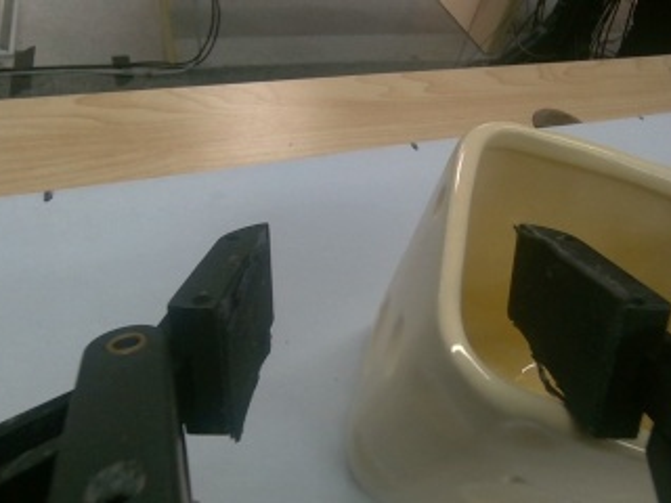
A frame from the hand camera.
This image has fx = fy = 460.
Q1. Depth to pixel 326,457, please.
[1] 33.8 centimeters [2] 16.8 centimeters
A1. 2

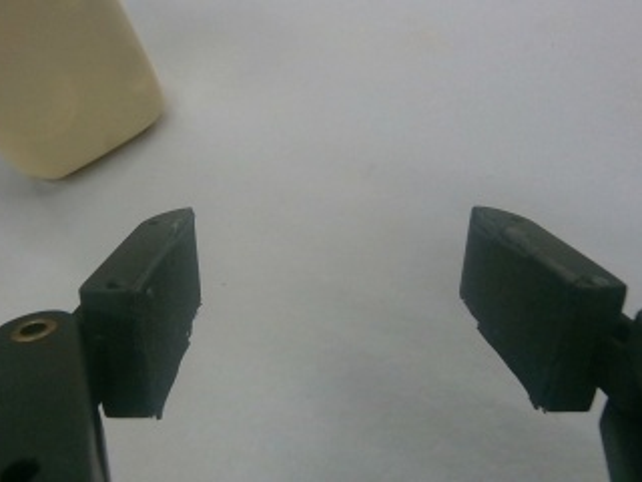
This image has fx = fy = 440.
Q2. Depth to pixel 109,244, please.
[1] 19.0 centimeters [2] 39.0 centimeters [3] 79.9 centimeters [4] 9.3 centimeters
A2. 1

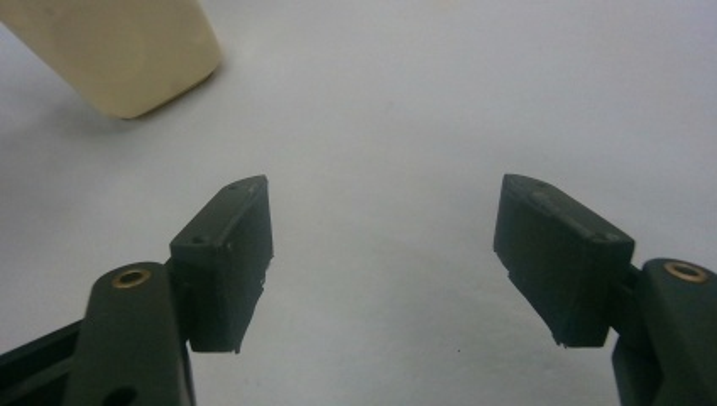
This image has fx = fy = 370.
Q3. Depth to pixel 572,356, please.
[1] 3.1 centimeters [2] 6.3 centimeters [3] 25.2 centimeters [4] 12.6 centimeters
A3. 4

